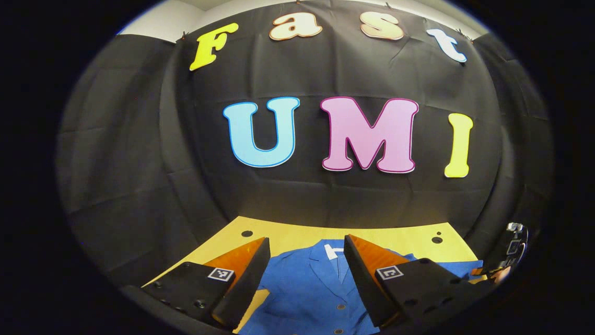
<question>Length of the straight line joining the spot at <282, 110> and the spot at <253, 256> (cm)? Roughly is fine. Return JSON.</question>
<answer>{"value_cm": 60}</answer>
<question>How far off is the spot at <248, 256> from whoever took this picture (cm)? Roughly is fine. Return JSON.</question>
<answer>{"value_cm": 10}</answer>
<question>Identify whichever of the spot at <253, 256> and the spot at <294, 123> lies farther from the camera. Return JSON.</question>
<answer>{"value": "spot at <294, 123>"}</answer>
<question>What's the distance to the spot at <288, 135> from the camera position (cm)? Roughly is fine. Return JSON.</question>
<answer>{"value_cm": 63}</answer>
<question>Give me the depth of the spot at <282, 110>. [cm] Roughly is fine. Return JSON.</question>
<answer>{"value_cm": 61}</answer>
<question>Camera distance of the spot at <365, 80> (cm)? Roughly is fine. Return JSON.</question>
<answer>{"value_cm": 49}</answer>
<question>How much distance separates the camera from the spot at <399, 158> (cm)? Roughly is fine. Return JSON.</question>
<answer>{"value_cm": 55}</answer>
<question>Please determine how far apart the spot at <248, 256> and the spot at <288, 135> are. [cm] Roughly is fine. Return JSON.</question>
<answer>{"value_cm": 57}</answer>
